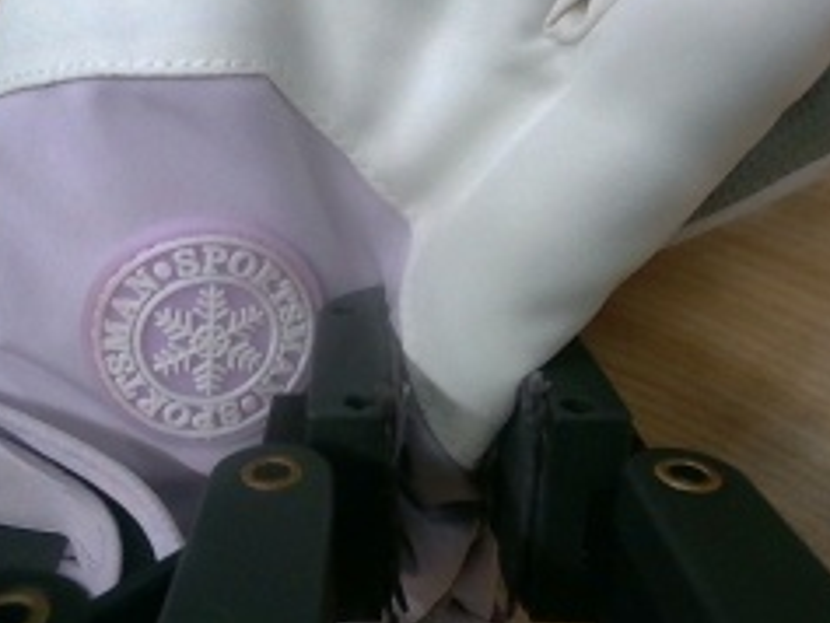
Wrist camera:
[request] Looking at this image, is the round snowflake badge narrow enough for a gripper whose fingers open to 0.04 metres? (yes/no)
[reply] Yes
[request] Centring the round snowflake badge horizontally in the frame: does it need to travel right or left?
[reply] right
